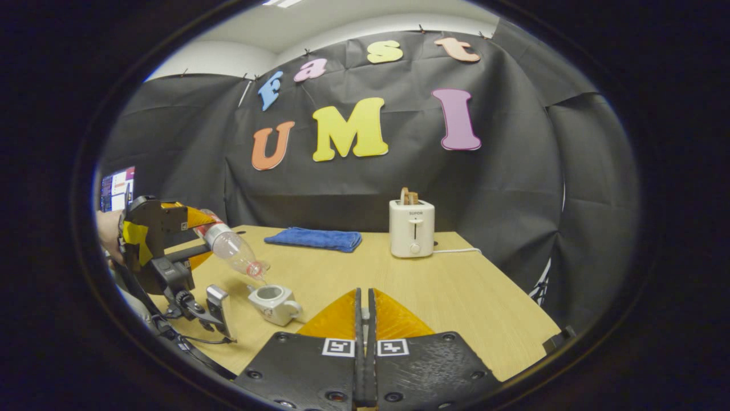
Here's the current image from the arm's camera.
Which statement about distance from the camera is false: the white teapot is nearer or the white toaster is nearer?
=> the white toaster is nearer
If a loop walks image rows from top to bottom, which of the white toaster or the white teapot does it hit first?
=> the white toaster
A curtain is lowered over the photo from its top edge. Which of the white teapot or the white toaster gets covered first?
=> the white toaster
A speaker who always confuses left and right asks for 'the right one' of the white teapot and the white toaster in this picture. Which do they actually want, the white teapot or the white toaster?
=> the white teapot
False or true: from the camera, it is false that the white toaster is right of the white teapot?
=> false
